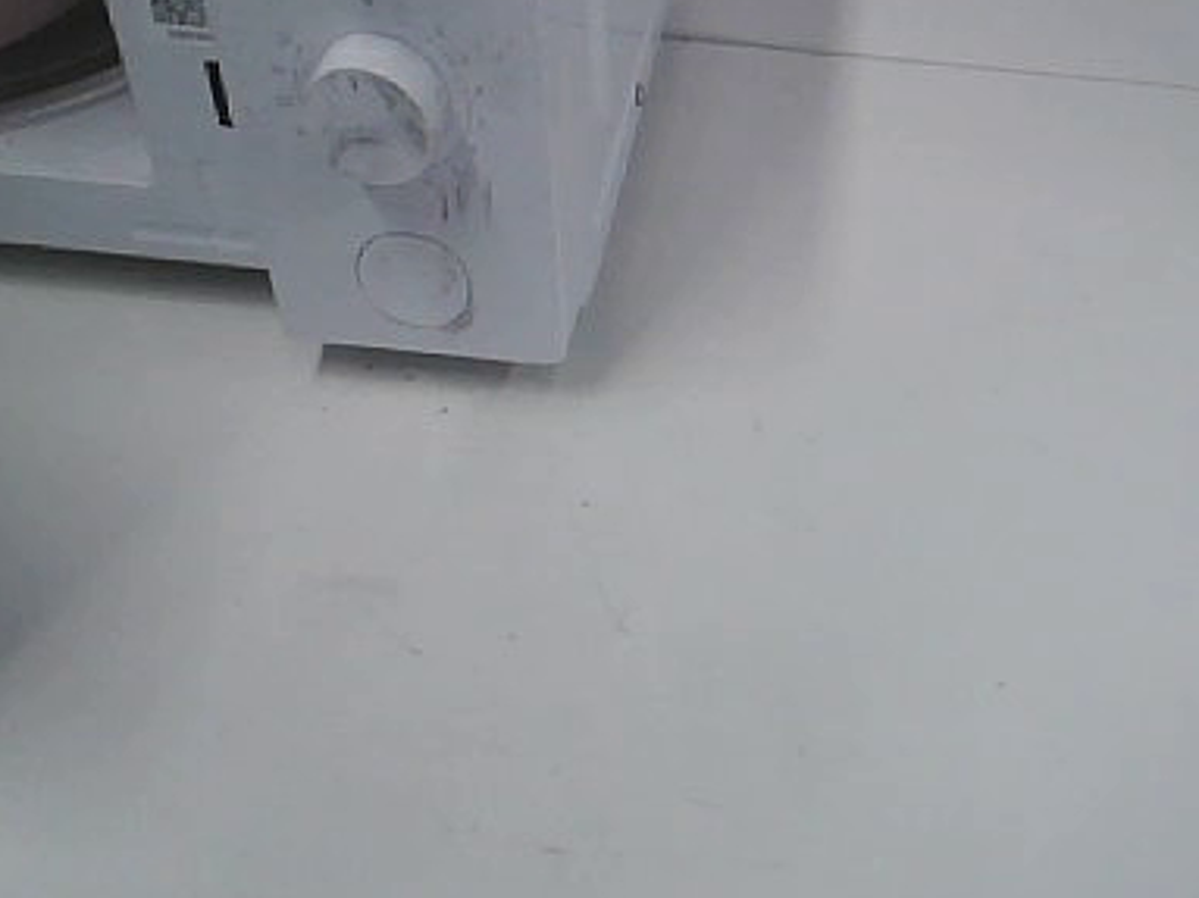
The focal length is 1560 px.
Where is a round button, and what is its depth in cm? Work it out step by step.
Position in the image: (408, 276)
Opposite edges: (358, 280), (468, 280)
Span in the image = 468 − 358 = 110 px
Real span ≈ 3.5 cm
Depth = focal length × real span ÷ span in the image = 1560 × 3.5 ÷ 110 = 49.6 cm
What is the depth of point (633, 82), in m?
0.591
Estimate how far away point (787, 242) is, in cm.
59.8
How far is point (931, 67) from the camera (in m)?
0.687
